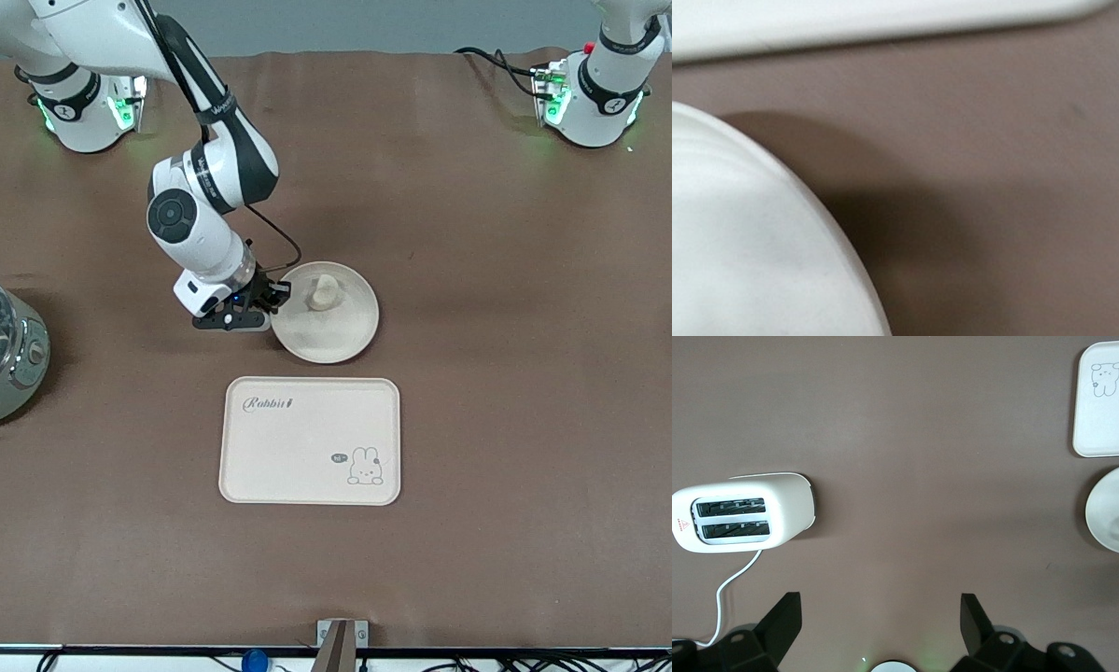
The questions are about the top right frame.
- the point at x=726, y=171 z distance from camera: 7.2 inches.
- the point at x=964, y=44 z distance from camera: 6.9 inches.
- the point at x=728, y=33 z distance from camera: 7.8 inches.
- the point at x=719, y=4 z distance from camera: 7.9 inches.
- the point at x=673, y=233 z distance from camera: 7.7 inches.
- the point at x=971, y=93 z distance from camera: 7.0 inches.
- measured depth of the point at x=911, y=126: 7.3 inches.
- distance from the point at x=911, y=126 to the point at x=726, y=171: 2.7 inches.
